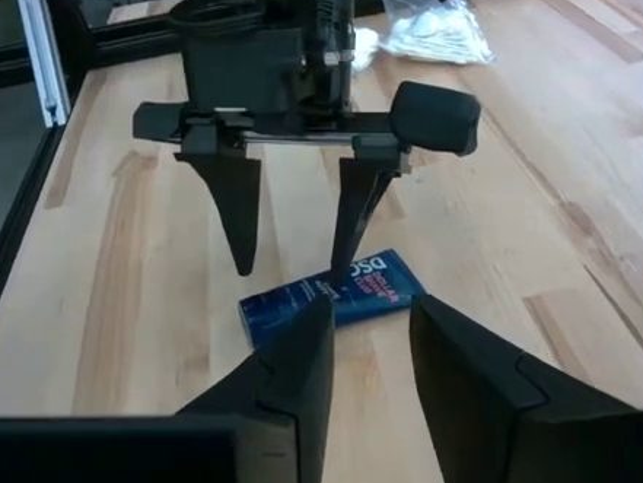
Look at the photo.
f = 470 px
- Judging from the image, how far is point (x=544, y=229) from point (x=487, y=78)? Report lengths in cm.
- Best guess: 18.8 cm.
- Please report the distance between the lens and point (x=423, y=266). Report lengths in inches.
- The depth is 11.3 in.
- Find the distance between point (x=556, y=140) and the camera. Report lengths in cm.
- Approximately 34.9 cm.
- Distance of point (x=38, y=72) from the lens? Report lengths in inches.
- Point (x=38, y=72) sits about 18.2 in away.
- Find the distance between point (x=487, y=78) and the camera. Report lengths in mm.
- 419 mm from the camera.
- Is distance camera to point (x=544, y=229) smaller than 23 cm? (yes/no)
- No.
